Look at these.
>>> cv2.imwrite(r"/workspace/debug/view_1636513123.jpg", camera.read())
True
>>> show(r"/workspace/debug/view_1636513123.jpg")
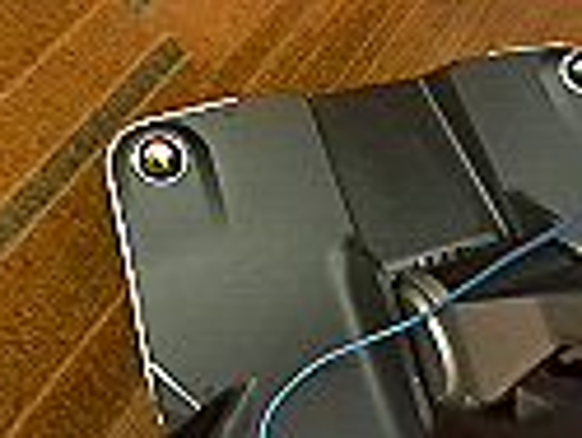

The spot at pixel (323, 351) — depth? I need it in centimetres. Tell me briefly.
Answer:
Maybe 40.0 centimetres.
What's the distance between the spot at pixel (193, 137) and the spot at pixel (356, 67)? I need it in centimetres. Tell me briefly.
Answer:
Roughly 46.9 centimetres in a straight line.
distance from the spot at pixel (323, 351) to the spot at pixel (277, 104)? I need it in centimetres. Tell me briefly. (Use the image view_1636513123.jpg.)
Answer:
I get 27.2 centimetres.
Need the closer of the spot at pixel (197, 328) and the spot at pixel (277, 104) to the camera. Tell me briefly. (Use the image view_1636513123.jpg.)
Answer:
The spot at pixel (197, 328) is the nearer one.
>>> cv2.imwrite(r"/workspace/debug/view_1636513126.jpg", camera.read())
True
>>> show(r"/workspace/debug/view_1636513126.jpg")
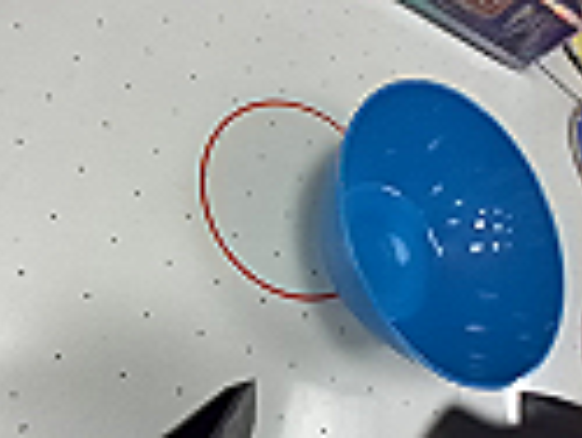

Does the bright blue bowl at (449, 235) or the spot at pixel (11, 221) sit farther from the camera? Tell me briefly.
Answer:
The more distant is the bright blue bowl at (449, 235).
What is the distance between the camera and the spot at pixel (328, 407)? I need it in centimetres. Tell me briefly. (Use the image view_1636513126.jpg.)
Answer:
Maybe 22.1 centimetres.
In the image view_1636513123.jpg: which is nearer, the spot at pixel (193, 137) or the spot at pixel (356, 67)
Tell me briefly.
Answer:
The spot at pixel (193, 137), I think.
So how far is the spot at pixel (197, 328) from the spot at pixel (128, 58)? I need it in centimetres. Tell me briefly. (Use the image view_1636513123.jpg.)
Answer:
approx 56.1 centimetres
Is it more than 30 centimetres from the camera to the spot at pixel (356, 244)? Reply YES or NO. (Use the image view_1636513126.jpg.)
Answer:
NO.
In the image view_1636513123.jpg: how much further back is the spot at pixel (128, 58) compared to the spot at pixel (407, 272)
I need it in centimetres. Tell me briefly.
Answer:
Around 37.2 centimetres deeper.
